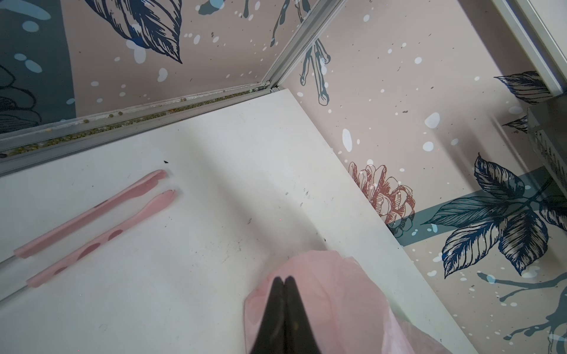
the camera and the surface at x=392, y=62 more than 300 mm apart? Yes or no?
Yes.
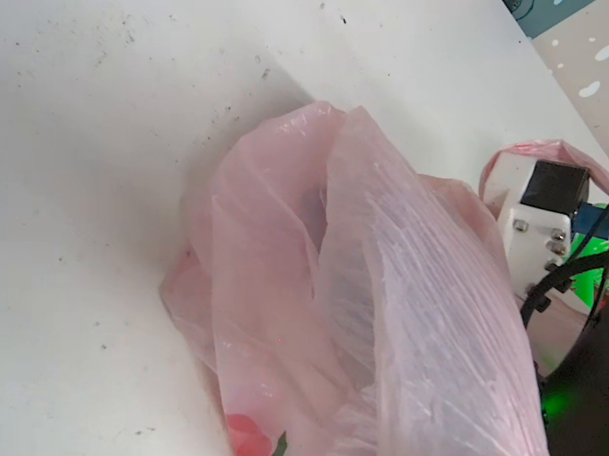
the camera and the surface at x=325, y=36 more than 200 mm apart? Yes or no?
Yes.
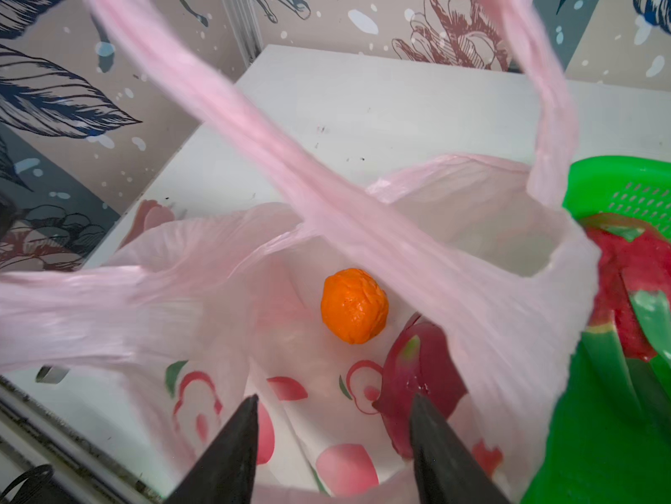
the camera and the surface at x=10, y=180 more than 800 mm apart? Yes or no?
No.
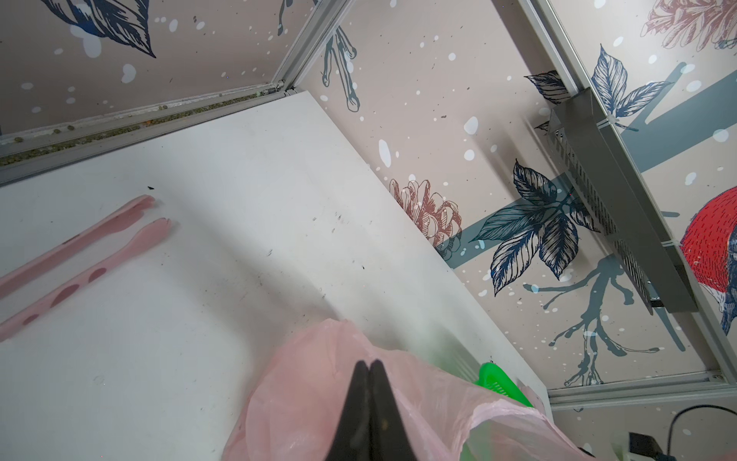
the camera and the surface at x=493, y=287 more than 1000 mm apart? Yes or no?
No.
